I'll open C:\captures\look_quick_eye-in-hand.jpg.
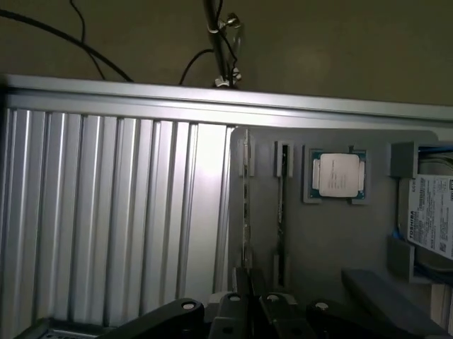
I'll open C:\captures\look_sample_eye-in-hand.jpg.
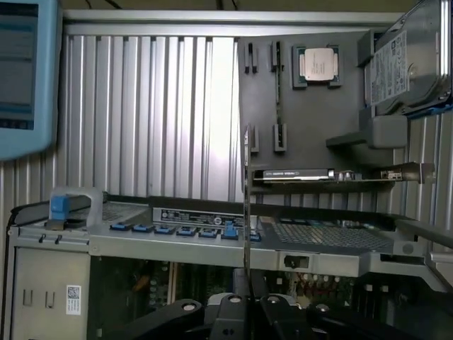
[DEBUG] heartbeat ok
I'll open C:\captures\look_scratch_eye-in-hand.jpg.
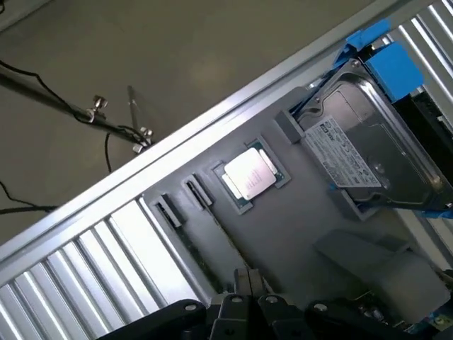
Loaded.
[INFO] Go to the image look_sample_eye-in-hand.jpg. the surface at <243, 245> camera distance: 9 inches
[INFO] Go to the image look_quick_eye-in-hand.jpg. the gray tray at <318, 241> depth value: 11 inches
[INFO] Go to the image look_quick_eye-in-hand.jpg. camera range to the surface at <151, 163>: 12 inches
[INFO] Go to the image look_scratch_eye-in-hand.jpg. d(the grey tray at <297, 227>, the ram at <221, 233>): 3 inches
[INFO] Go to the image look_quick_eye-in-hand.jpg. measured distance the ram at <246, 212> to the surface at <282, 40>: 41 inches
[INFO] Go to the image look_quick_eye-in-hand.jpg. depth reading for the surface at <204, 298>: 12 inches
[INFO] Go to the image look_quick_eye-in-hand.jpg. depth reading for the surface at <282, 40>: 44 inches
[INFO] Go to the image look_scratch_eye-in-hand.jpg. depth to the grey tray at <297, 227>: 11 inches
